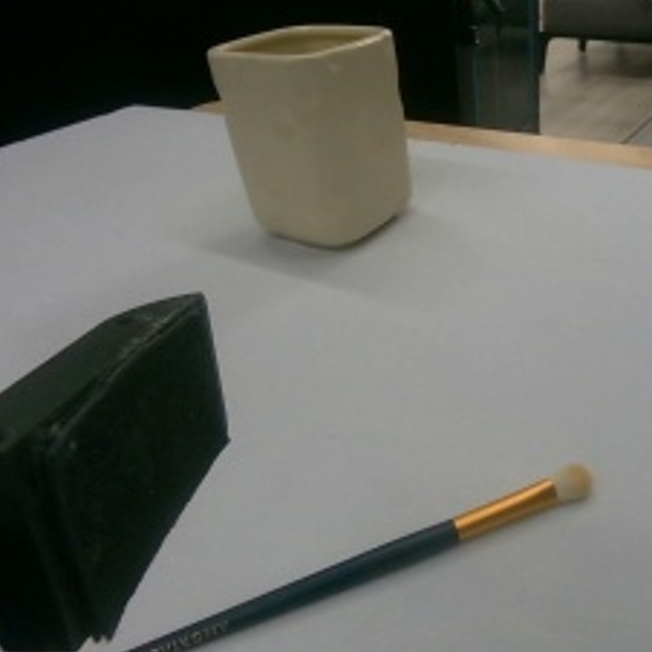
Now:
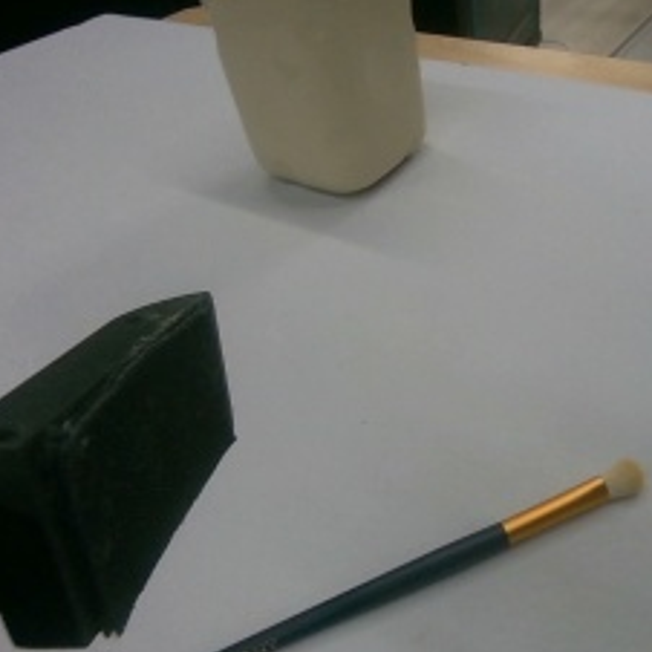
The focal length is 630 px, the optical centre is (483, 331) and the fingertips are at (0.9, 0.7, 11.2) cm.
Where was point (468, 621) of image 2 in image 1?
[414, 610]
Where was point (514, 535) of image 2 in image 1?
[465, 531]
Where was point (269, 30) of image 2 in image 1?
[270, 97]
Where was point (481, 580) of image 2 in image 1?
[430, 573]
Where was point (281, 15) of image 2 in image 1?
[281, 84]
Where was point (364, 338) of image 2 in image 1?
[343, 367]
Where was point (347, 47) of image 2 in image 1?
[338, 112]
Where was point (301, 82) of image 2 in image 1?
[297, 141]
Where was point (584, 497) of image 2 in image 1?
[533, 498]
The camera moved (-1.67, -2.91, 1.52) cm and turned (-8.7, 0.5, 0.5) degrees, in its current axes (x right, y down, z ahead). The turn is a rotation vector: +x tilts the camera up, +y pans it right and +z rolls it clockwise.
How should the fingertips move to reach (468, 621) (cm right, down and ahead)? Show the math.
Match in image 1: (414, 610)
Lens distortion: small
With the camera's turn undone = (414, 610) rotated by (8.7, -0.5, -0.5) degrees = (414, 503)
Shift in y = 503 - 621 = -118 px
Pixels from centre = 503 - 331 = 172 px
Depth = (focal length * move down - pixels from centre * move ahead) / shift = (630 * (-2.91) - 172 * 1.52) / (-118) = (-1833.3 - 261.44) / (-118) = -2094.74 / (-118) = 17.8 cm
Right of the camera = (x - centre x) * depth / focal length = (468 - 483) * 17.8 / 630 = -0.4 cm
Down from the camera = (y - centre y) * depth / focal length = (621 - 331) * 17.8 / 630 = 8.2 cm
From the fingertips = (right, down, depth) - fingertips = (-0.4, 8.2, 17.8) - (0.9, 0.7, 11.2) = (-1.3, 7.5, 6.6) cm
Between the fingers? no
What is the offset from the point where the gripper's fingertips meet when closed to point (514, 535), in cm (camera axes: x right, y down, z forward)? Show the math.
Match in image 1: (465, 531)
Lens distortion: small
With the camera's turn undone = (465, 531) rotated by (8.7, -0.5, -0.5) degrees = (461, 430)
Shift in y = 430 - 535 = -105 px
Pixels from centre = 430 - 331 = 99 px
Depth = (focal length * move down - pixels from centre * move ahead) / shift = (630 * (-2.91) - 99 * 1.52) / (-105) = (-1833.3 - 150.48) / (-105) = -1983.78 / (-105) = 18.9 cm
Right of the camera = (x - centre x) * depth / focal length = (514 - 483) * 18.9 / 630 = 0.9 cm
Down from the camera = (y - centre y) * depth / focal length = (535 - 331) * 18.9 / 630 = 6.1 cm
From the fingertips = (right, down, depth) - fingertips = (0.9, 6.1, 18.9) - (0.9, 0.7, 11.2) = (0.0, 5.4, 7.7) cm
Between the fingers? no
